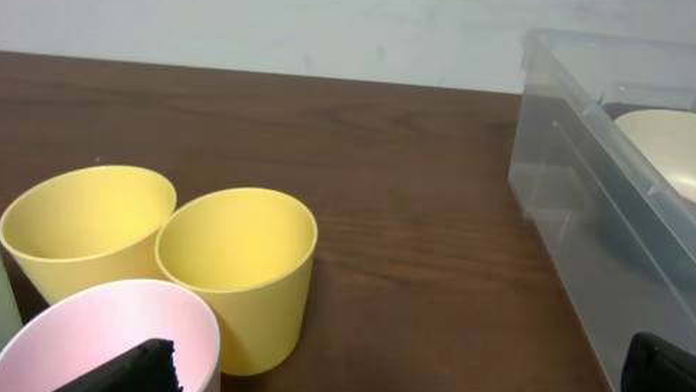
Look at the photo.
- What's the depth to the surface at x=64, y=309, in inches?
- Its depth is about 8.0 inches.
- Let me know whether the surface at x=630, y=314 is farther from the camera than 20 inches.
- no
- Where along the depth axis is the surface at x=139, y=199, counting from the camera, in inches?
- 11.2 inches.
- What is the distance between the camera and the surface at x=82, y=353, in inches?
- Close to 8.3 inches.
